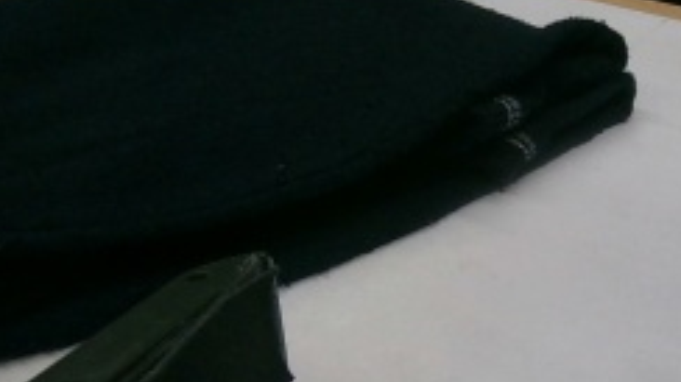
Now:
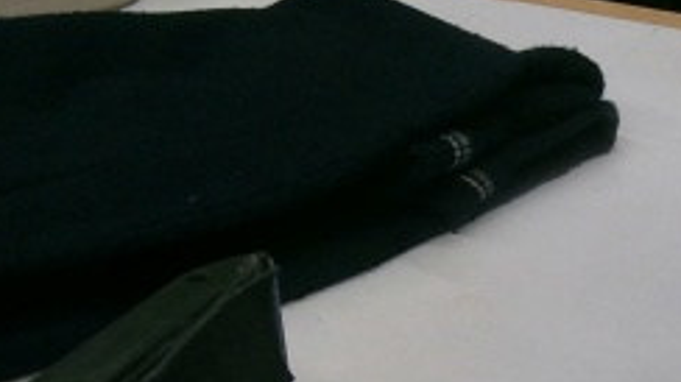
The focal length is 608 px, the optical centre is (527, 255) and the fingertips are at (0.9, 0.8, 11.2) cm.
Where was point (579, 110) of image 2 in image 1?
[605, 80]
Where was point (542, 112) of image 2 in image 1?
[575, 82]
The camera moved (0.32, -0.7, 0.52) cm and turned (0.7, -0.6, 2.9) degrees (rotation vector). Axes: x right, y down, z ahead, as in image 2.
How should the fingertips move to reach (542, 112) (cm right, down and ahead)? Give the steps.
Same point in image 1: (575, 82)
Lens distortion: too large to triangulate
Depth: about 24.2 cm
Right of the camera = (x - centre x) * depth / focal length = (542 - 527) * 24.2 / 608 = 0.6 cm
Down from the camera = (y - centre y) * depth / focal length = (112 - 255) * 24.2 / 608 = -5.7 cm
From the fingertips = (right, down, depth) - fingertips = (0.6, -5.7, 24.2) - (0.9, 0.8, 11.2) = (-0.3, -6.5, 13.0) cm
Between the fingers? no
